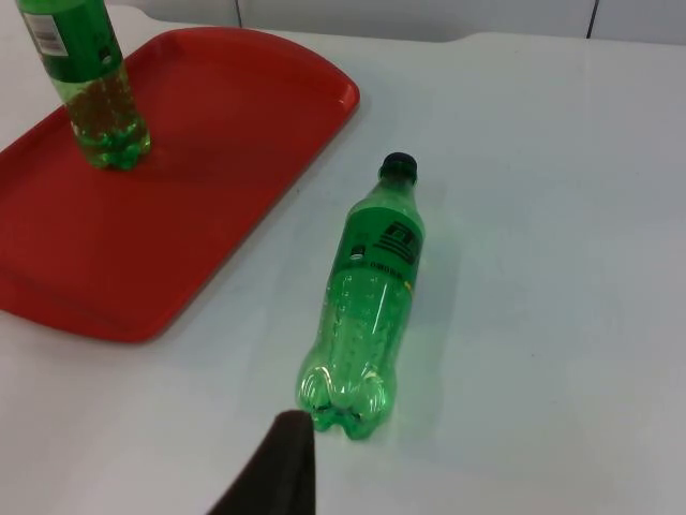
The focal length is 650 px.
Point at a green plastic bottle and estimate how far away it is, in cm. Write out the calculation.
Pixel: (367, 296)
Edge pixels: (325, 286), (412, 302)
Size in the image = sqrt((412 - 325)^2 + (302 - 286)^2) = 88 px
Actual size: about 6.0 cm
Distance from the camera = focal length * actual size / size in the image = 650 * 6.0 / 88 = 44.3 cm
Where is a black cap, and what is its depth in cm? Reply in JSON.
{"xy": [400, 165], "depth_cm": 53.0}
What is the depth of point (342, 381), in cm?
39.9
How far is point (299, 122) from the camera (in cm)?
63.2
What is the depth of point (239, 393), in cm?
44.8
